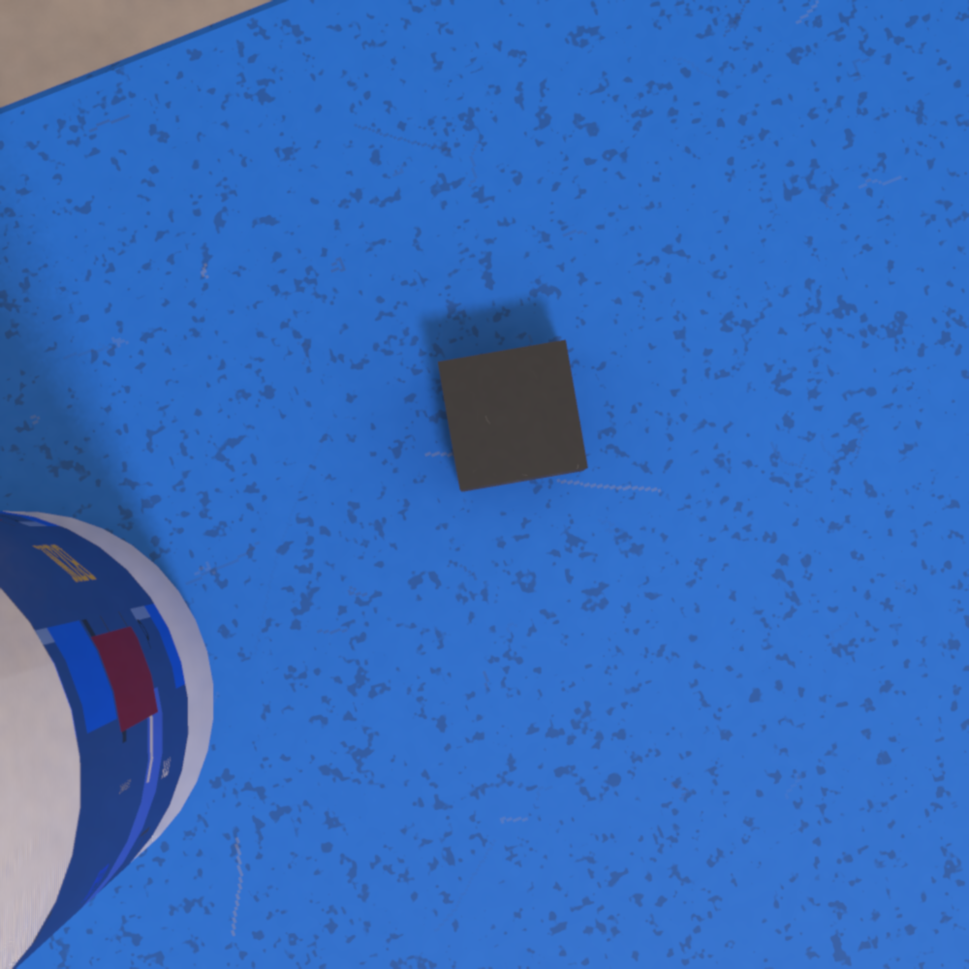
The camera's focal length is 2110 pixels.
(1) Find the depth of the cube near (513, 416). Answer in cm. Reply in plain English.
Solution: The photo places the cube near (513, 416) at a depth of 45.8 cm.
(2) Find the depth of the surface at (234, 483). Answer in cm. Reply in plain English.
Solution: The photo places the surface at (234, 483) at a depth of 48.6 cm.
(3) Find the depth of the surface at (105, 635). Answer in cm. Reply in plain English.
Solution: The photo places the surface at (105, 635) at a depth of 38.0 cm.
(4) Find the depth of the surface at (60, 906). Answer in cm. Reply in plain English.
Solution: The photo places the surface at (60, 906) at a depth of 34.1 cm.
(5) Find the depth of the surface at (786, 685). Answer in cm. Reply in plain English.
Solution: The photo places the surface at (786, 685) at a depth of 48.5 cm.
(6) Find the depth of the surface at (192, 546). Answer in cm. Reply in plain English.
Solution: The photo places the surface at (192, 546) at a depth of 48.6 cm.
